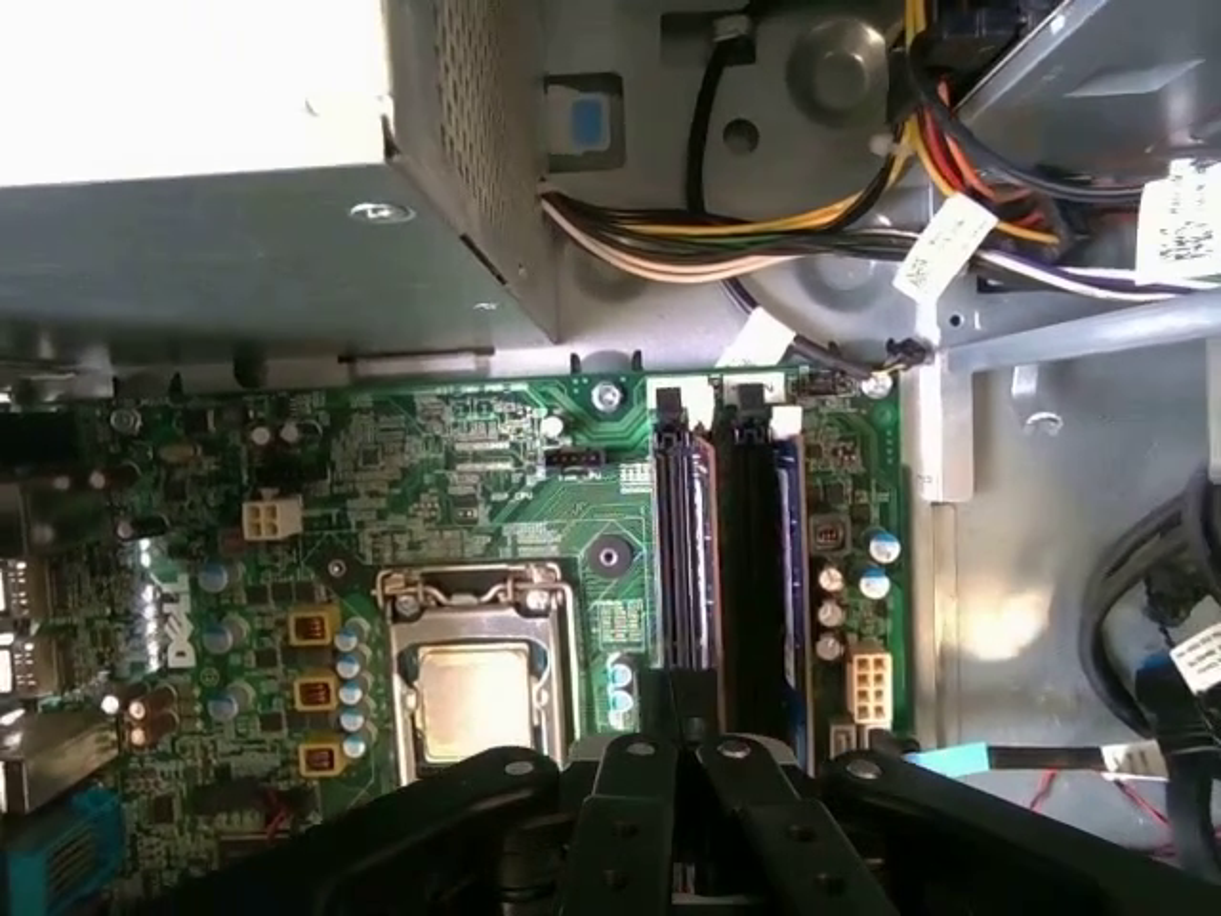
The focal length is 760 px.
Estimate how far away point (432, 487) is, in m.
0.20
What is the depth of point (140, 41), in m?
0.06
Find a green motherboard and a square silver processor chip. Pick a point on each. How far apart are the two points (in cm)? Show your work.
Green motherboard: at (277, 592), depth ≈ 20.7 cm
Square silver processor chip: at (472, 686), depth ≈ 20.4 cm
Offset across the image ≈ 6.0 cm
Depth offset = 20.7 − 20.4 = 0.3 cm
Straight-line distance = √(offset across the image² + depth offset²) = √(6.0² + 0.3²) = 6.0 cm
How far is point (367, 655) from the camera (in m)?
0.20
